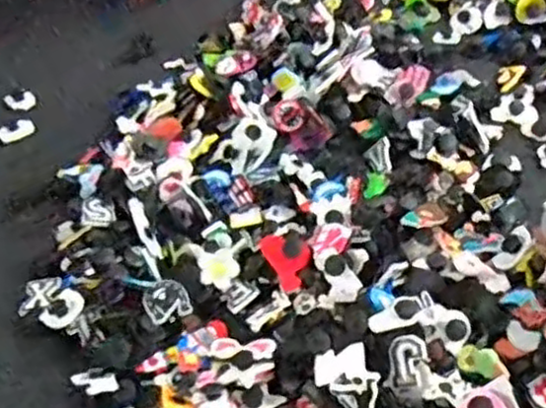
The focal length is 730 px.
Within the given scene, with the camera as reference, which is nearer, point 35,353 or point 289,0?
point 35,353

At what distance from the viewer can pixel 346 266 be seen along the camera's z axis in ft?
1.324

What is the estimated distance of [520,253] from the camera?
15.34 inches

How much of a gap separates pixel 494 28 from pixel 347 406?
377mm

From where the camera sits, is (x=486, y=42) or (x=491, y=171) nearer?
(x=491, y=171)

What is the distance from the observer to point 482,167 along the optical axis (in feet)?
1.566

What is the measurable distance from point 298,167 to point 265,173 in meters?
0.023

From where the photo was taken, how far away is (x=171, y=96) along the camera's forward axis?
55.8cm

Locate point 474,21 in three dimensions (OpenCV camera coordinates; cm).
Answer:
(16.7, -15.2, 60.2)

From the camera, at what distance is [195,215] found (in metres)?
0.471

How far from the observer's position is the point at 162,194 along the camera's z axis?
0.495 metres

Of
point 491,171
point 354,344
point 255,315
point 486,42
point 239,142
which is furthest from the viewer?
point 486,42

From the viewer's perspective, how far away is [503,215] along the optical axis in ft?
1.427

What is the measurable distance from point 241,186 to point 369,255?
11.2 centimetres

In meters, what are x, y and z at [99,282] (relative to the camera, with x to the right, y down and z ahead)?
(-0.100, 0.046, 0.435)

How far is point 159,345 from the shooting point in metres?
0.404

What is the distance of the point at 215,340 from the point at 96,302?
80 mm

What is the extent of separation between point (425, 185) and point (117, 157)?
0.207 metres

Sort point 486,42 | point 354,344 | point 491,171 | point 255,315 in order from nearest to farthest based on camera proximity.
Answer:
point 354,344 < point 255,315 < point 491,171 < point 486,42

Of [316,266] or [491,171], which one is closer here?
[316,266]

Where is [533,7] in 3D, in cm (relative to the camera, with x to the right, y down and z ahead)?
(21.0, -15.9, 58.1)

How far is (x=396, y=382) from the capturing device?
0.344 m

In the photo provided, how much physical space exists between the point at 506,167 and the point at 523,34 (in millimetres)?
160
